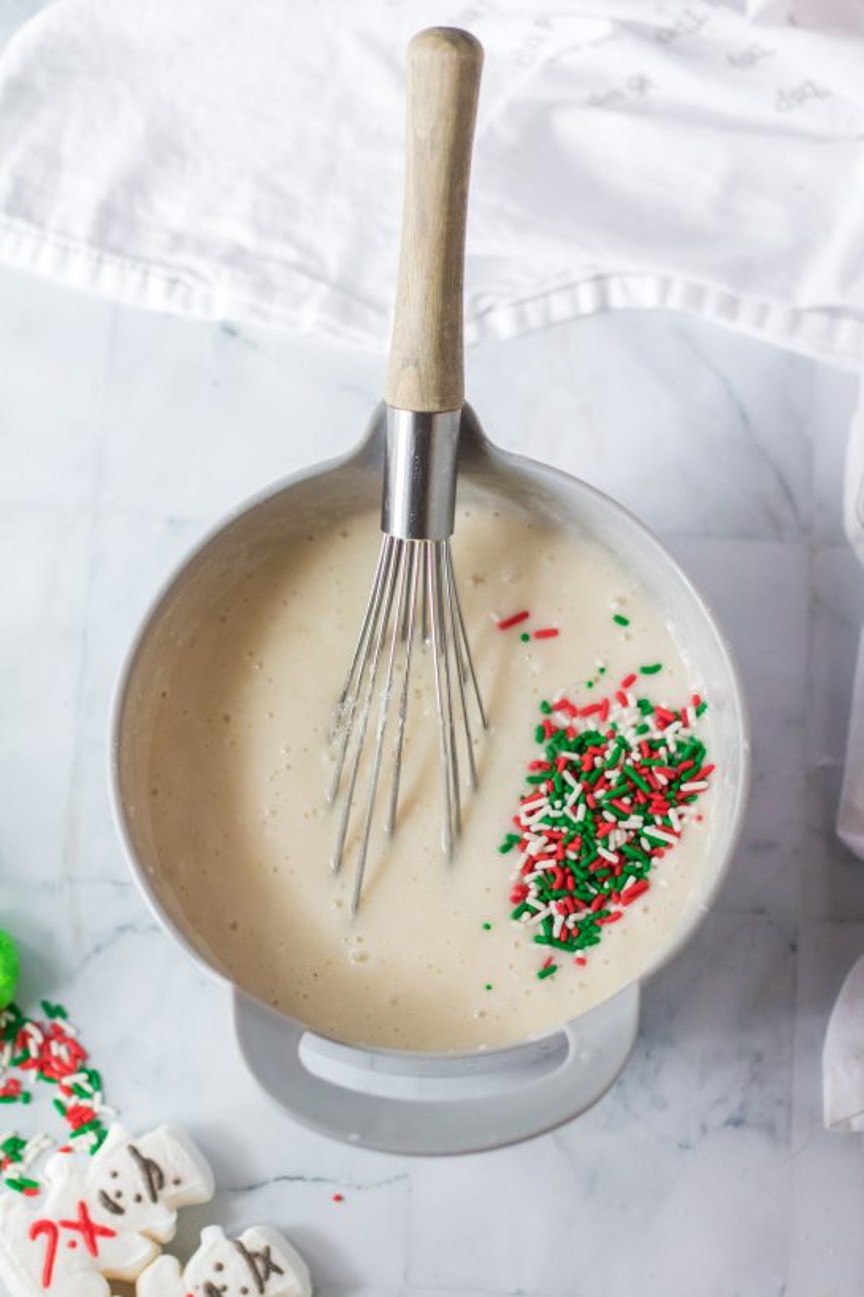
(1) Let me know the depth of the whisk. A rough figure will do.
Solution: 0.71 metres
(2) From this vantage point, how far off is the pile of sprinkles located at <601, 812>? A rough figure will do.
Solution: 0.76 metres
(3) How far does pixel <427, 363> lie from the point of view of this shot? A rough figure will do.
Solution: 0.69 metres
